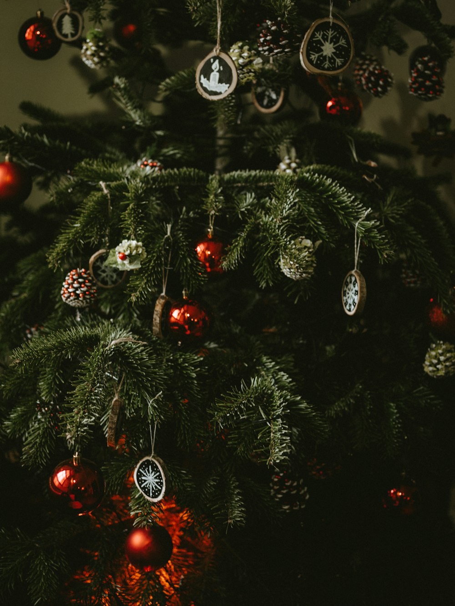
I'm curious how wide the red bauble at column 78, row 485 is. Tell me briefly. It measures about 61 mm.
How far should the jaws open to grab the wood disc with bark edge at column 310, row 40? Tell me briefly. Just about 63 mm.
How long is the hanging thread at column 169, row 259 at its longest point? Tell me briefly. I make the hanging thread at column 169, row 259 about 84 mm.
